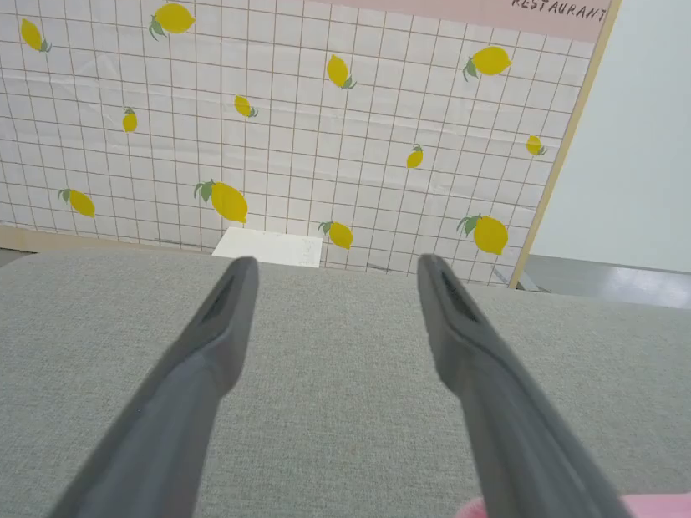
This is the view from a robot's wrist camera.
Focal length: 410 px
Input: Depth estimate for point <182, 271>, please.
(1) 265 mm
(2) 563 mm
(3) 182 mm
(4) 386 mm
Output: 4
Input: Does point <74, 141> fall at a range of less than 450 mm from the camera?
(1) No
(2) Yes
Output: 1
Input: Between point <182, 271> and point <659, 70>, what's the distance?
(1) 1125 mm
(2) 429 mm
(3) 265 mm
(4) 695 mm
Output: 1
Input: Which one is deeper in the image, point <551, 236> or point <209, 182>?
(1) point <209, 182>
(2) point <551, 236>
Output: 2
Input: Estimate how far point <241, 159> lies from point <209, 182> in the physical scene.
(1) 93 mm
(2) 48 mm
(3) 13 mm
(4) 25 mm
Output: 1
